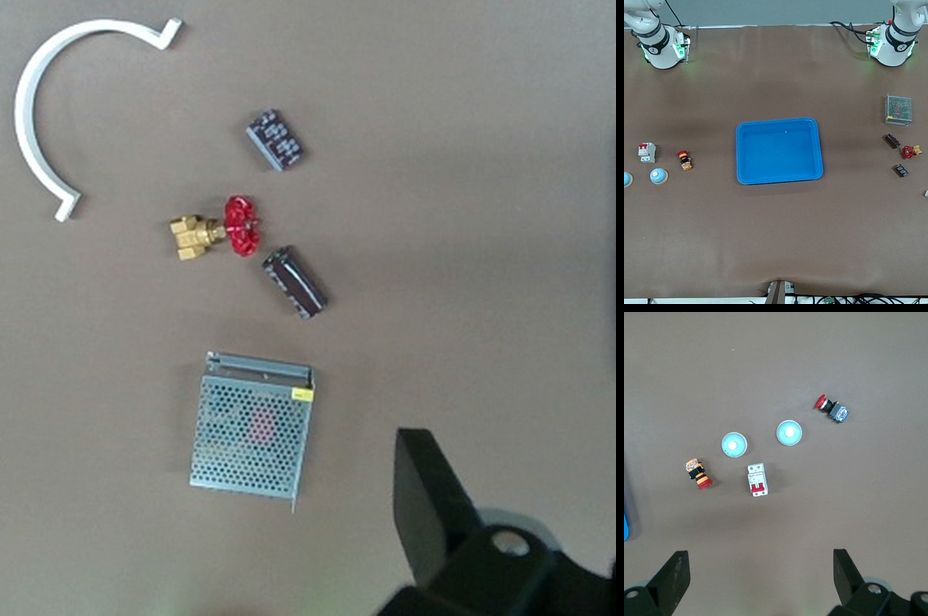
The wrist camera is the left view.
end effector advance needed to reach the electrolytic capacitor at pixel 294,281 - 42.7 cm.
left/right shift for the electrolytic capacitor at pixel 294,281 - 6.0 cm right.
